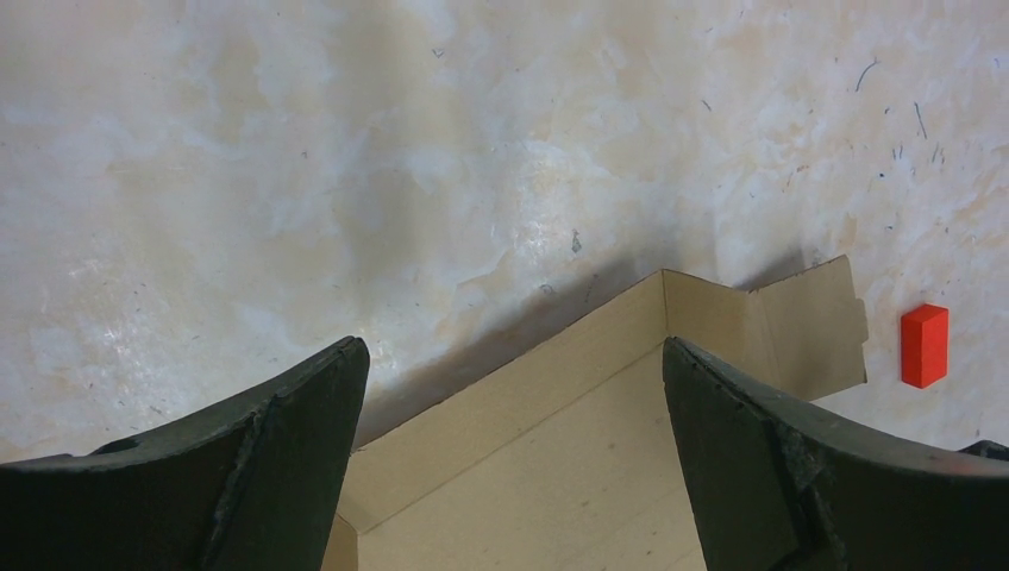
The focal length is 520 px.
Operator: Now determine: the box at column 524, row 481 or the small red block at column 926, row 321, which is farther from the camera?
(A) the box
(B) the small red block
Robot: (B) the small red block
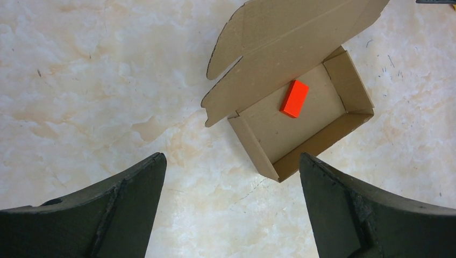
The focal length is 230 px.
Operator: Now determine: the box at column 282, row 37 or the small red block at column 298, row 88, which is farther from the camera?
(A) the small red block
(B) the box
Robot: (A) the small red block
